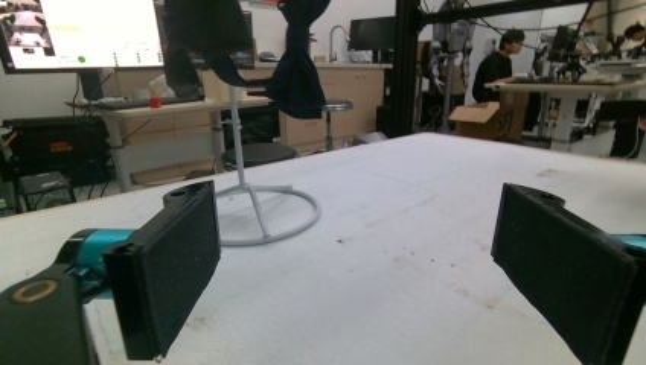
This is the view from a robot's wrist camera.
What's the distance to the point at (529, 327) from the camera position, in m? Depth: 0.183 m.
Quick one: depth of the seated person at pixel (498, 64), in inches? Looks like 135.1 in.
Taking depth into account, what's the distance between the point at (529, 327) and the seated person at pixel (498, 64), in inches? Close to 153.6 in.
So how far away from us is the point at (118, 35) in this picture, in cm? It's roughly 145.2 cm from the lens.
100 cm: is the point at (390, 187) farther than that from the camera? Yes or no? no
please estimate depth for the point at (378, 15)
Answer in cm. Depth: 389.5 cm.
